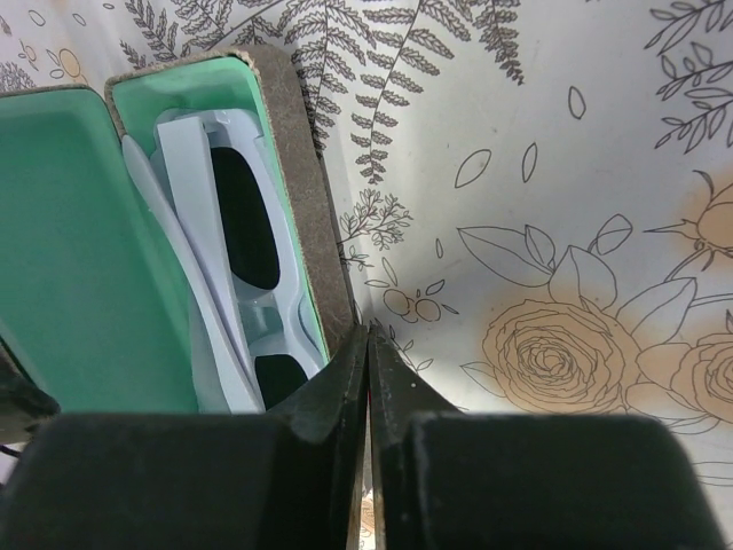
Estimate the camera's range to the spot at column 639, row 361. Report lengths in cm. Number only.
11.0
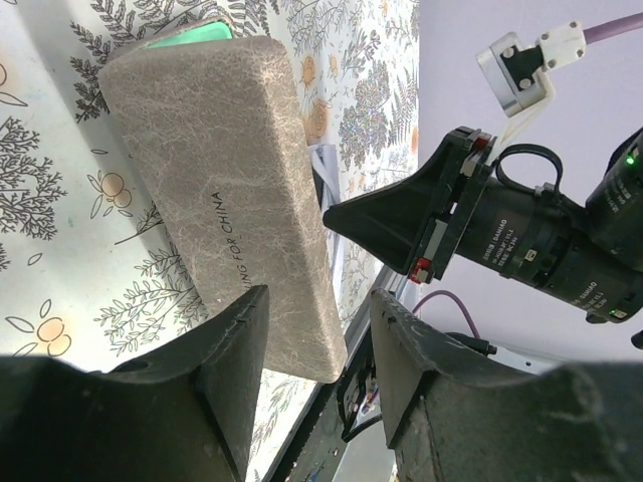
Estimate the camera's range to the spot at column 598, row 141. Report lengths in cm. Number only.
55.6
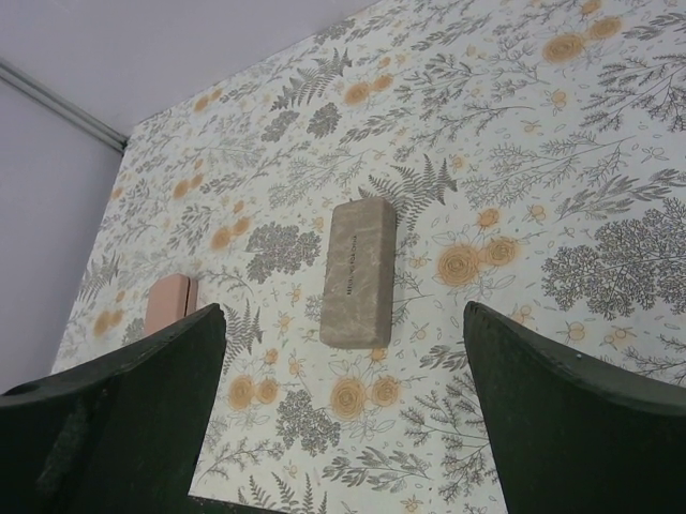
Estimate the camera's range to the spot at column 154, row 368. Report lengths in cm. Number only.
9.5
